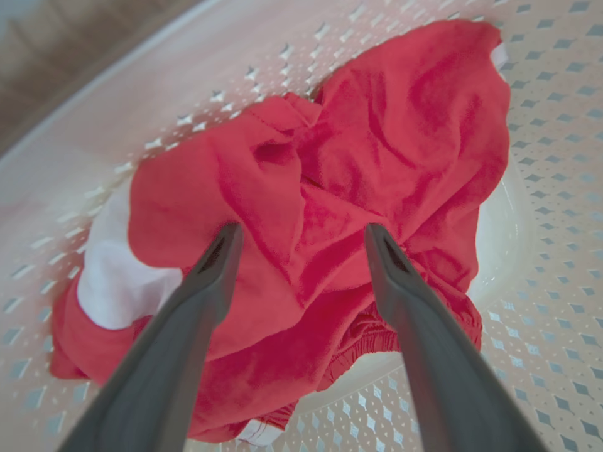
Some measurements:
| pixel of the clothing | (370, 144) |
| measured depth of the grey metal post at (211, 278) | not in view |
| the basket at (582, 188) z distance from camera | 156 mm |
